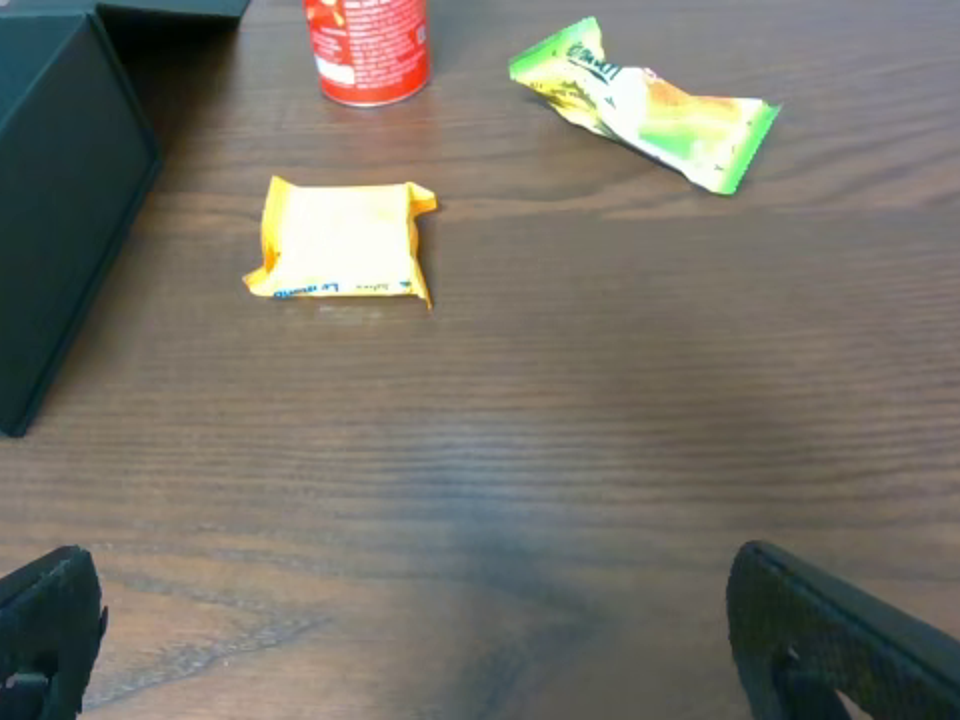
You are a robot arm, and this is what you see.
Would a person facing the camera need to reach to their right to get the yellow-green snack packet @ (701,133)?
no

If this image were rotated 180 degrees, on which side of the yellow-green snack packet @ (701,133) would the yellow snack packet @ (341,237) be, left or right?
right

